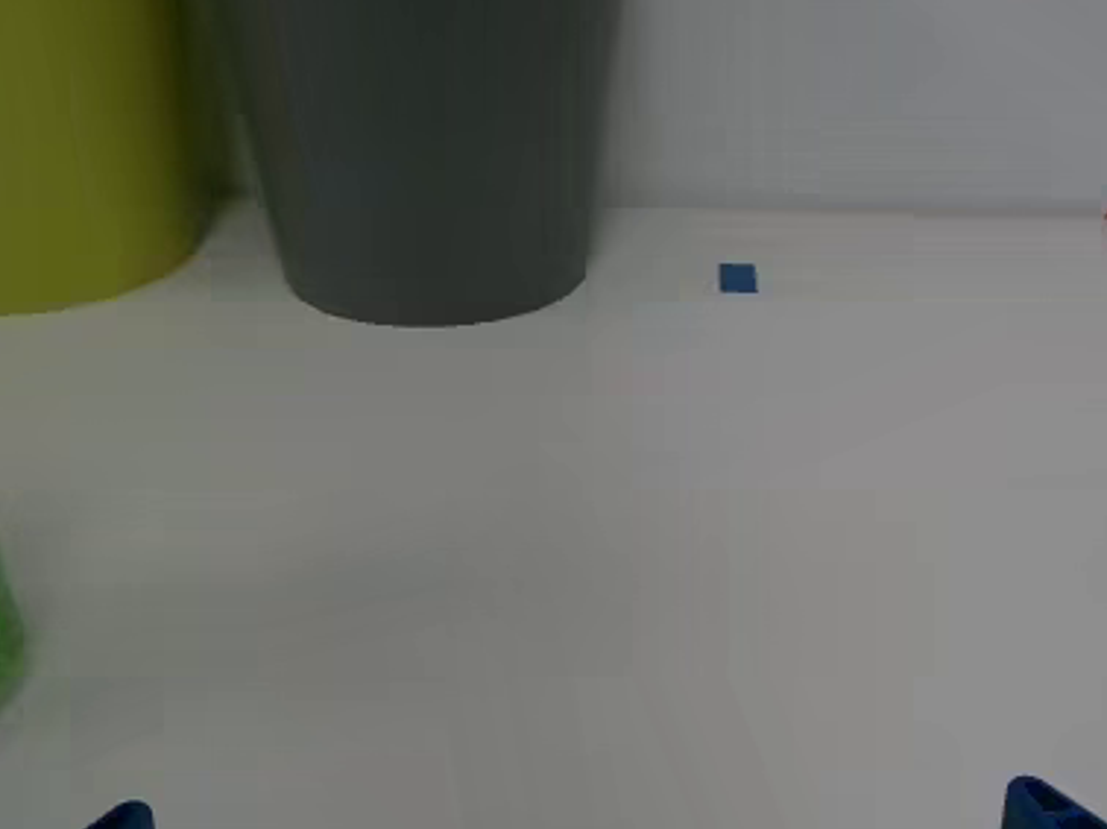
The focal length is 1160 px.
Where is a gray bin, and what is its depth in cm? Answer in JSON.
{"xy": [417, 16], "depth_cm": 44.4}
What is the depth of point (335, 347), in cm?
50.9
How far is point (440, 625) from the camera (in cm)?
34.9
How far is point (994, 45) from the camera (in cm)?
62.0
